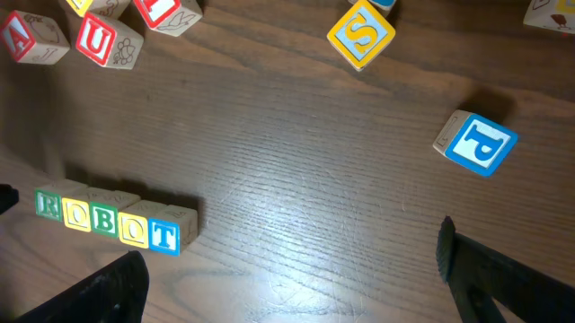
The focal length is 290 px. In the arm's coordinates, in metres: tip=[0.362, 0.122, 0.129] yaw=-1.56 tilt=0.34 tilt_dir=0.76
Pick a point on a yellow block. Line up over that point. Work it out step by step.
Yellow block: at (362, 34)
Spot straight below the gripper: (327, 173)
Error right in the picture ≈ 0.021 m
Error up in the picture ≈ 0.093 m
Picture right, in the arm's axes = (cos(yaw), sin(yaw)) = (cos(-1.56), sin(-1.56)) = (0.011, -1.000)
Picture up, in the arm's axes = (-sin(yaw), cos(yaw)) = (1.000, 0.011)
Move = error right × picture right + error up × picture up = 0.021 × (0.011, -1.000) + 0.093 × (1.000, 0.011) = (0.093, -0.020) m
New position = tip + move = (0.362, 0.122) + (0.093, -0.020) = (0.455, 0.102) m
Length of the move = √(0.093² + (-0.020)²) = 0.095 m
Already lined up (within 0.02 m)? 0.095 ≥ 0.02, so no
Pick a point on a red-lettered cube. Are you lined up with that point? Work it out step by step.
Red-lettered cube: at (109, 43)
Spot straight below the gripper: (327, 173)
Error right in the picture ≈ -0.157 m
Error up in the picture ≈ 0.097 m
Picture right, in the arm's axes = (cos(yaw), sin(yaw)) = (cos(-1.56), sin(-1.56)) = (0.011, -1.000)
Picture up, in the arm's axes = (-sin(yaw), cos(yaw)) = (1.000, 0.011)
Move = error right × picture right + error up × picture up = -0.157 × (0.011, -1.000) + 0.097 × (1.000, 0.011) = (0.095, 0.158) m
New position = tip + move = (0.362, 0.122) + (0.095, 0.158) = (0.457, 0.280) m
Length of the move = √(0.095² + 0.158²) = 0.184 m
Lined up (within 0.02 m)? 0.184 ≥ 0.02, so no
